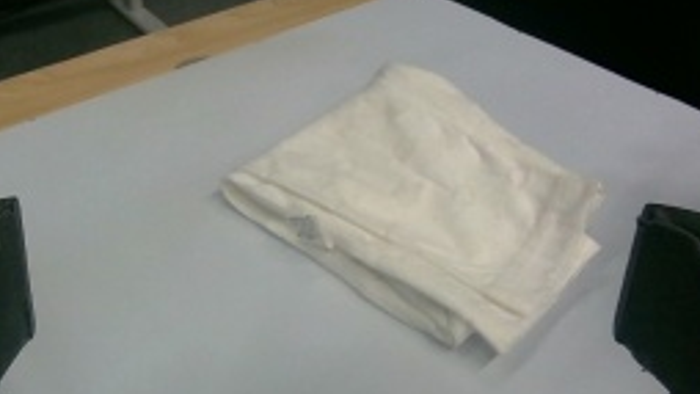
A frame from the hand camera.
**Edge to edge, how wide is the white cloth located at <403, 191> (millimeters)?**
Roughly 171 millimeters

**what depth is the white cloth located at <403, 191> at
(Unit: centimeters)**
Roughly 33.6 centimeters

